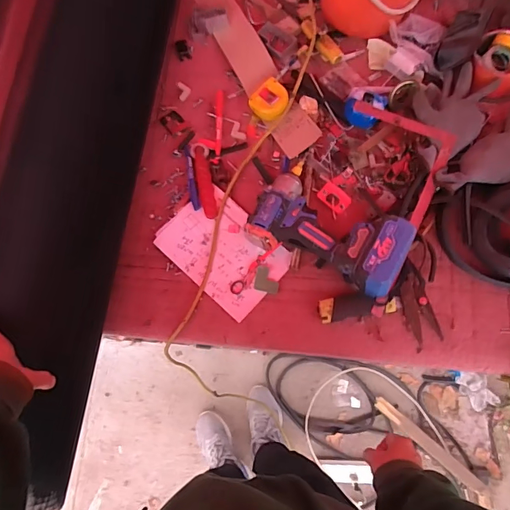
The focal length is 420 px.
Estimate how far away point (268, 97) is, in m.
0.756
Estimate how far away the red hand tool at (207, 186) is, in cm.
75.1
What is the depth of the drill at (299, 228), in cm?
67.0
